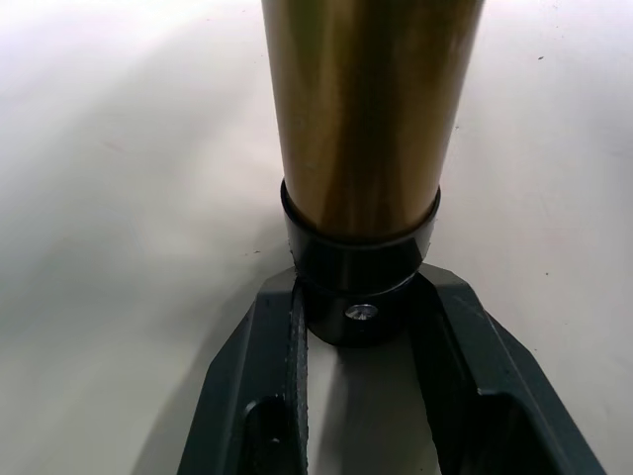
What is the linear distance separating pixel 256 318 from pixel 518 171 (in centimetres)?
11.1

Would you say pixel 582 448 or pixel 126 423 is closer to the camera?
pixel 582 448

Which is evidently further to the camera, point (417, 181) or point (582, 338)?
point (582, 338)

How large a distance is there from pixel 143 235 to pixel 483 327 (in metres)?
0.10

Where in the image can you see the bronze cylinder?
(367, 110)

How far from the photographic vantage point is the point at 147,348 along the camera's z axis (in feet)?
0.32

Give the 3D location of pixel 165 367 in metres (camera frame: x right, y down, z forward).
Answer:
(-0.036, 0.032, 0.094)

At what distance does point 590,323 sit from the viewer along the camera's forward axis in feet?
0.32

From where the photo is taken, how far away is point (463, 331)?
2.57 inches

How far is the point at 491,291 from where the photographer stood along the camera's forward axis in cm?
10.4

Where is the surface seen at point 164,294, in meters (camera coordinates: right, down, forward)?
(-0.041, 0.016, 0.106)

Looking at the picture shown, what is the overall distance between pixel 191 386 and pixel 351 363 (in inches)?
1.50

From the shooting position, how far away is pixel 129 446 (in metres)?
0.08

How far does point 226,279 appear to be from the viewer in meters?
0.11

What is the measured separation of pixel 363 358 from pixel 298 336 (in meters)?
0.03

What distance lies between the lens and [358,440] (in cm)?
8.2

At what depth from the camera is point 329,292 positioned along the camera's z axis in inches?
2.99
